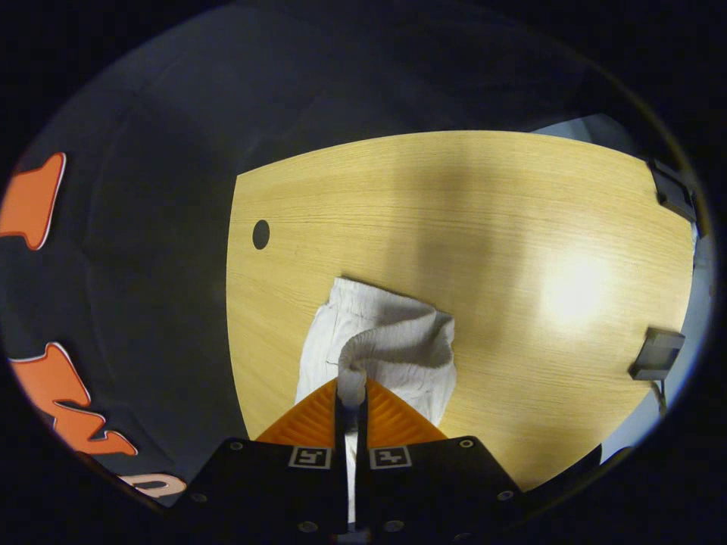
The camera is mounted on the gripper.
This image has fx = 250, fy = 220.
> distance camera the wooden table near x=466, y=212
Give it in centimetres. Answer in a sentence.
It's roughly 20.4cm from the lens.
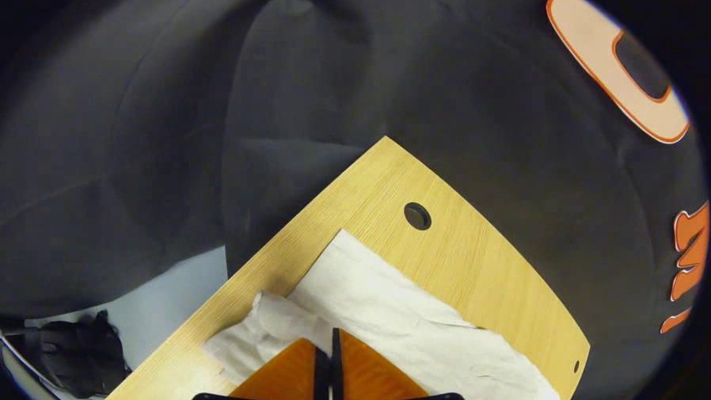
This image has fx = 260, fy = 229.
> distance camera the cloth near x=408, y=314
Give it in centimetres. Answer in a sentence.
It's roughly 30.1cm from the lens.
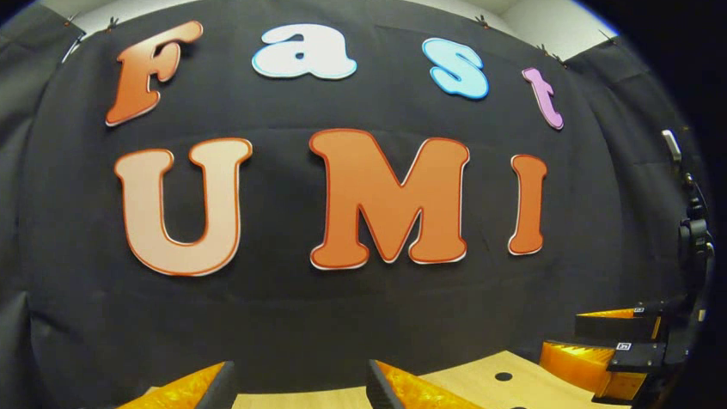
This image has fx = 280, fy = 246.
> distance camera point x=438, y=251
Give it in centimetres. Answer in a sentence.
It's roughly 62.8cm from the lens.
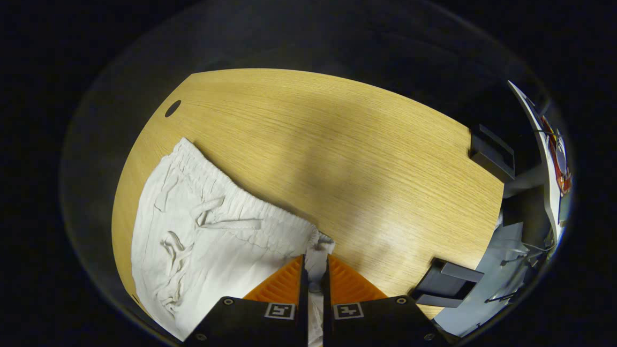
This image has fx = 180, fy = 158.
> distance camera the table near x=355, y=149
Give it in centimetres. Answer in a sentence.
It's roughly 15.9cm from the lens.
